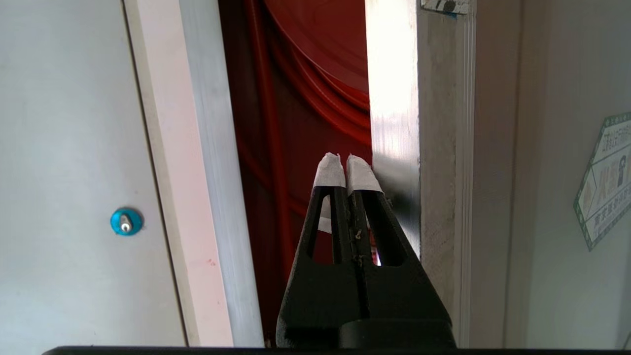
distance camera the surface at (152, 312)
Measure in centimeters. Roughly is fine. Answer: It's 57 centimeters away.
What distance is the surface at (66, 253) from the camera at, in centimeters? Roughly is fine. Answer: Estimated at 53 centimeters.
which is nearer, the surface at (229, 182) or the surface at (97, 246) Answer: That would be the surface at (229, 182).
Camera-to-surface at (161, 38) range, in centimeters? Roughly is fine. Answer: Close to 49 centimeters.
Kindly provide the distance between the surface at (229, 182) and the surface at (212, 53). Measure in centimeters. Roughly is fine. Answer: Best guess: 13 centimeters.
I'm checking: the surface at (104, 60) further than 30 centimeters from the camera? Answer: Yes.
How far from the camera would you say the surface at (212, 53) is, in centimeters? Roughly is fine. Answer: 32 centimeters or so.
